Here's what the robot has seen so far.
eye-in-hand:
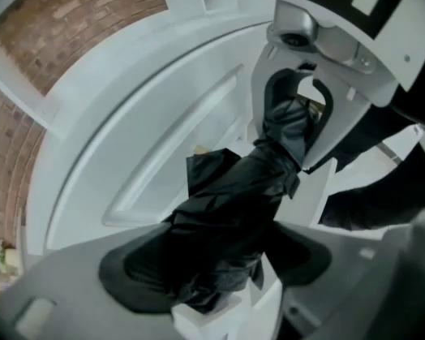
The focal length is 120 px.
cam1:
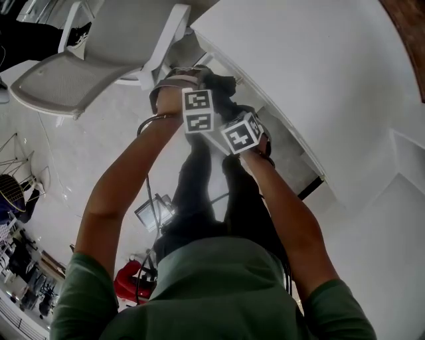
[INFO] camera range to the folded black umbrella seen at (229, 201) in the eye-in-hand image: 104mm
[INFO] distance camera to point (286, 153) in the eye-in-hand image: 112mm
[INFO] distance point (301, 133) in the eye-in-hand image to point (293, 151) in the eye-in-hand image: 22mm
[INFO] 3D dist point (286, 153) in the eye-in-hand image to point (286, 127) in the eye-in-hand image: 27mm
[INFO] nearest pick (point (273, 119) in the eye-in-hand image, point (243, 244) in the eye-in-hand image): Point (243, 244) in the eye-in-hand image
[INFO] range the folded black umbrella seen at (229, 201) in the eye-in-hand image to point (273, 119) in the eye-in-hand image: 95mm
